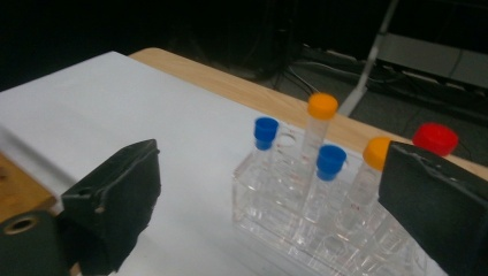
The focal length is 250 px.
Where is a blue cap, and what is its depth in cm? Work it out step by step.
Position in the image: (266, 123)
Opposite edges: (266, 117), (266, 148)
Size in the image = 148 - 117 = 31 px
Real size ~ 2.2 cm
Depth = focal length * real size / size in the image = 250 * 2.2 / 31 = 17.7 cm
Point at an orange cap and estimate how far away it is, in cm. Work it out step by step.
Position in the image: (322, 102)
Opposite edges: (309, 106), (336, 106)
Size in the image = 336 - 309 = 27 px
Real size ~ 2.0 cm
Depth = focal length * real size / size in the image = 250 * 2.0 / 27 = 18.5 cm
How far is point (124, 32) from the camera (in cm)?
124.7
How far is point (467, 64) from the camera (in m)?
1.256
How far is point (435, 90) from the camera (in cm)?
169.8
